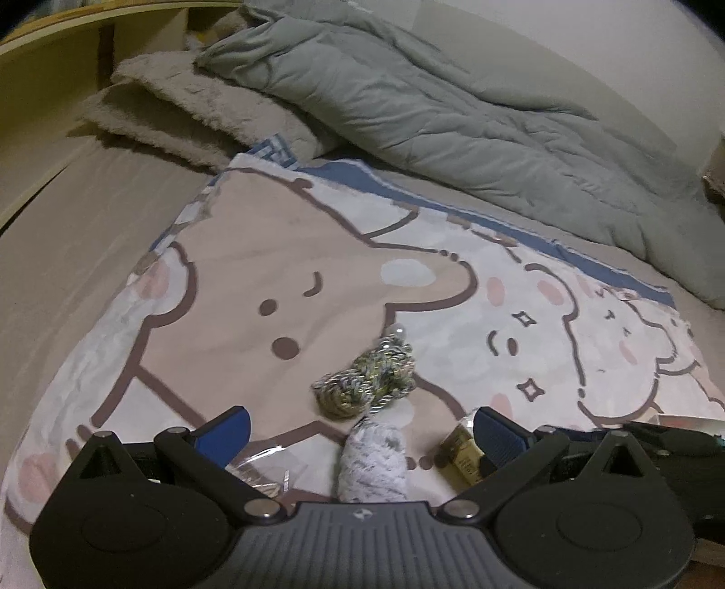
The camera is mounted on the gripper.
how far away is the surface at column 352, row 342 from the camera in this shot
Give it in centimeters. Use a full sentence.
The depth of the surface at column 352, row 342 is 31.5 cm.
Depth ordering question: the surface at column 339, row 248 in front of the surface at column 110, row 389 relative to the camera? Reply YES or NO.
NO
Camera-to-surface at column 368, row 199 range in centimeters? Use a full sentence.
Looking through the camera, the surface at column 368, row 199 is about 44.0 cm away.
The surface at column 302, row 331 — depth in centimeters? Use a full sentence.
The camera sees the surface at column 302, row 331 at a depth of 31.0 cm.
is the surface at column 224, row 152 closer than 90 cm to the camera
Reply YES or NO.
YES
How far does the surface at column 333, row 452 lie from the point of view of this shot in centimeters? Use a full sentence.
The camera sees the surface at column 333, row 452 at a depth of 24.5 cm.
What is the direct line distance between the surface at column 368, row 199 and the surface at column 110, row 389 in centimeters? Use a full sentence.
A string stretched from the surface at column 368, row 199 to the surface at column 110, row 389 would measure 38.2 cm.
